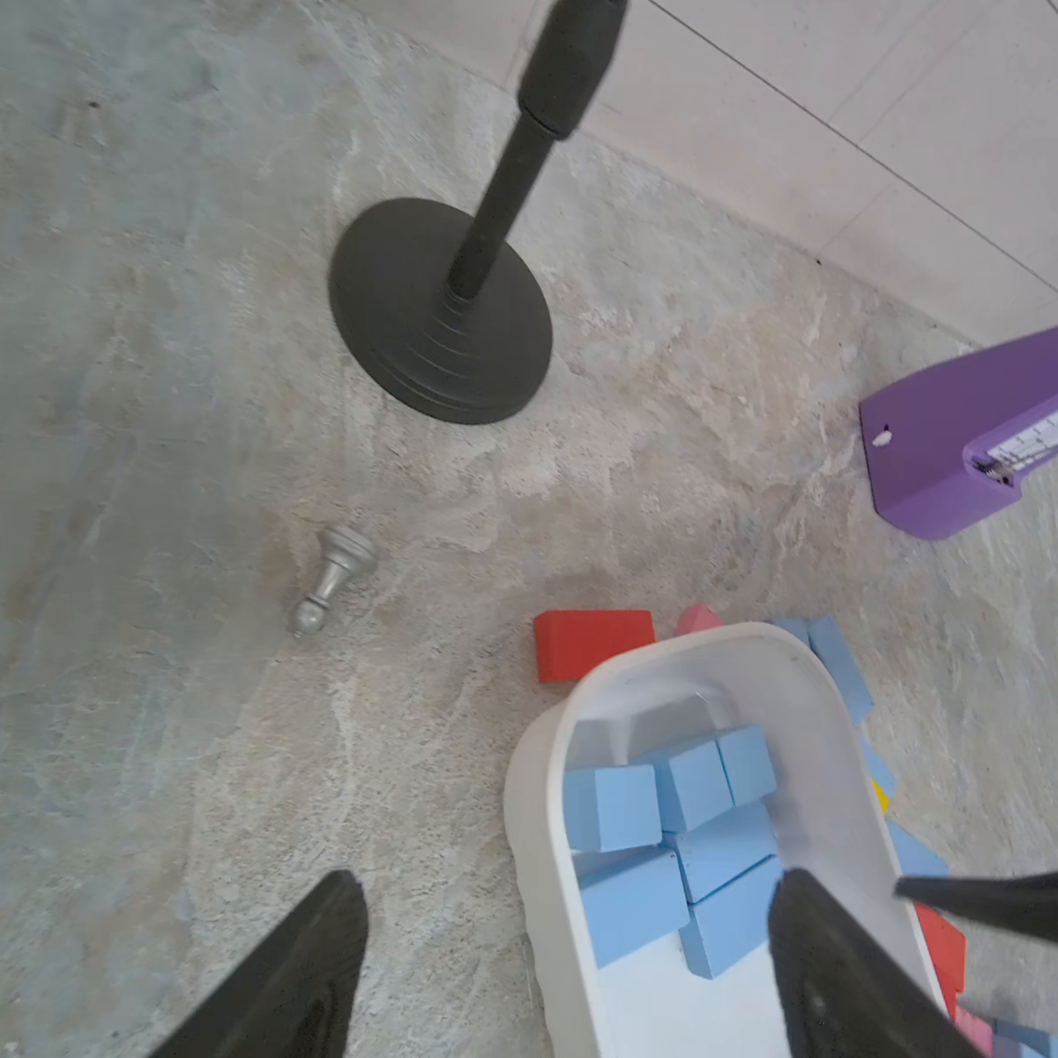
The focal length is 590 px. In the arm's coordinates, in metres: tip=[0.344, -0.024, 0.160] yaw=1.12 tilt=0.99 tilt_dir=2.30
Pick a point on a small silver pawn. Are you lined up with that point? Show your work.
Small silver pawn: pixel (336, 578)
Spot straight below the gripper: (366, 860)
Gap right in the picture ≈ -0.027 m
Gap up in the picture ≈ 0.090 m
Picture right, in the arm's axes = (cos(yaw), sin(yaw)) = (cos(1.12), sin(1.12)) = (0.436, 0.900)
Picture up, in the arm's axes = (-sin(yaw), cos(yaw)) = (-0.900, 0.436)
Move = gap right × picture right + gap up × picture up = -0.027 × (0.436, 0.900) + 0.090 × (-0.900, 0.436) = (-0.093, 0.015) m
New position = tip + move = (0.344, -0.024) + (-0.093, 0.015) = (0.251, -0.009) m
Length of the move = √((-0.093)² + 0.015²) = 0.094 m
Lined up (within 0.02 m)? 0.094 ≥ 0.02, so no
